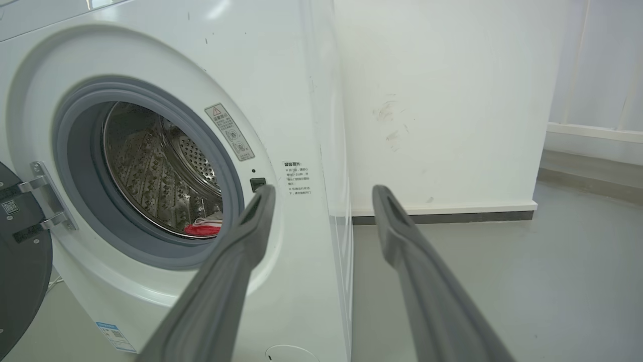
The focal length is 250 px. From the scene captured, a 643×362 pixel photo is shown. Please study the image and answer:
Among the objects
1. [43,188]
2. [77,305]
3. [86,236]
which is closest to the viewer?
[43,188]

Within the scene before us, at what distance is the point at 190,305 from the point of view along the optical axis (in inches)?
2.40

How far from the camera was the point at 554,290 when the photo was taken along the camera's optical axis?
65.8 cm

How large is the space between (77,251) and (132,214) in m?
0.12

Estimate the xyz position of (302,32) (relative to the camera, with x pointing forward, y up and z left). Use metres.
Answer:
(0.260, 0.152, 0.019)

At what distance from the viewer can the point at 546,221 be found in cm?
91.4

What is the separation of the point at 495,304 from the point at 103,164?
993mm

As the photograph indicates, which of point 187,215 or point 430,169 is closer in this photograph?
point 187,215

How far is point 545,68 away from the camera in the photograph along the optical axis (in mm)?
743

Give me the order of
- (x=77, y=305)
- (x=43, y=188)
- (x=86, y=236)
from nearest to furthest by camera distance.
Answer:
(x=43, y=188) → (x=86, y=236) → (x=77, y=305)

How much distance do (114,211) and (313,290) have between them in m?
0.43

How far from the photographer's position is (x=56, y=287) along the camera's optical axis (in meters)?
0.91

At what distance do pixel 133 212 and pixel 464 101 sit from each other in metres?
0.99

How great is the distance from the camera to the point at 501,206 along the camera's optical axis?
92.7 centimetres

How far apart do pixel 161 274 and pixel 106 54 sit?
39.4 cm

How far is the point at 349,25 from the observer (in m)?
0.78

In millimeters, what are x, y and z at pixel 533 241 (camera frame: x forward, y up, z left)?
(841, -220, -742)

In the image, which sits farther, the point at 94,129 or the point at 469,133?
the point at 469,133

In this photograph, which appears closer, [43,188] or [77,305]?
[43,188]

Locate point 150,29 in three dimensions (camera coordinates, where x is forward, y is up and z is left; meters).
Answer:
(0.278, 0.170, 0.194)

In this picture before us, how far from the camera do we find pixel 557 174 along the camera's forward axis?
1139mm

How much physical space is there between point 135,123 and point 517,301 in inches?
44.98

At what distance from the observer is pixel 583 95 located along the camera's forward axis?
110.3 cm
